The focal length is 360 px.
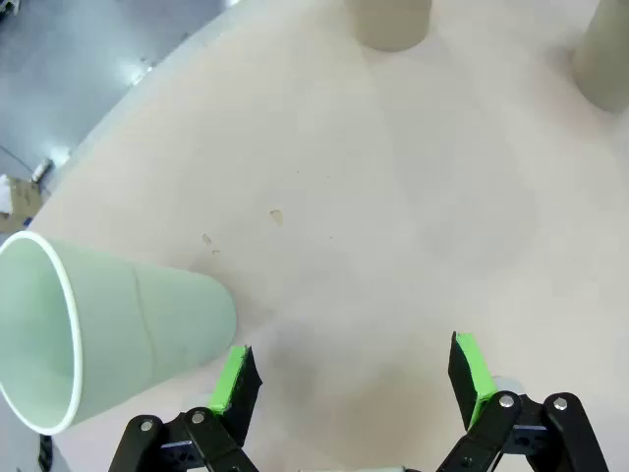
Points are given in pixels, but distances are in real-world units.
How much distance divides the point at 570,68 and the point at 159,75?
5.505 ft

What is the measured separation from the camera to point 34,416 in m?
0.110

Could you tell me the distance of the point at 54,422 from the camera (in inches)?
4.25

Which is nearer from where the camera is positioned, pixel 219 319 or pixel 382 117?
pixel 219 319

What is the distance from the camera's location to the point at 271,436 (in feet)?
0.789

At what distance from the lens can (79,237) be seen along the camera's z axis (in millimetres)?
303

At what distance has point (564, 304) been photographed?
210mm

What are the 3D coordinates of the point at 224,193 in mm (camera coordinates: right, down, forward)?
(-71, -39, 274)

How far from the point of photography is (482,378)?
97 millimetres

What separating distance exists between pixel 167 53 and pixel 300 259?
1.679 meters

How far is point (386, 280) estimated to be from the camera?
239 millimetres

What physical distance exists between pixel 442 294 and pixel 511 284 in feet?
0.167

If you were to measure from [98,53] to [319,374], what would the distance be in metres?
2.199

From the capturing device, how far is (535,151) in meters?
0.228

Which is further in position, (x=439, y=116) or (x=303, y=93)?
(x=303, y=93)

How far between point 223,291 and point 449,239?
16.4 centimetres

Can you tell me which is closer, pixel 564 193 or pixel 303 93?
pixel 564 193

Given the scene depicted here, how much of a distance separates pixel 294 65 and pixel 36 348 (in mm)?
280

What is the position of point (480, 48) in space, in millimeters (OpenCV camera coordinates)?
(139, -163, 247)

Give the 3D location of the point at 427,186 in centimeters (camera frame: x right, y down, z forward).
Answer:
(7.9, -4.0, 24.2)

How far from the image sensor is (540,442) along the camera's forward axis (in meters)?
0.075
